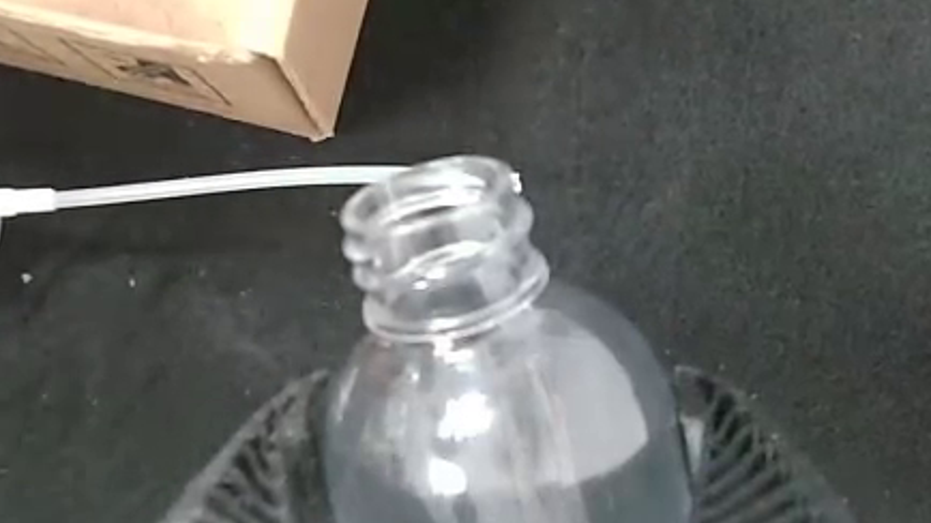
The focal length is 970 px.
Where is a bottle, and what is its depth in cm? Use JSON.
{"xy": [507, 464], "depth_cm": 10.2}
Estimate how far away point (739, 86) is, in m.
0.199
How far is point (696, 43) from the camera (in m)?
0.200
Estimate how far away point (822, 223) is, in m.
0.197
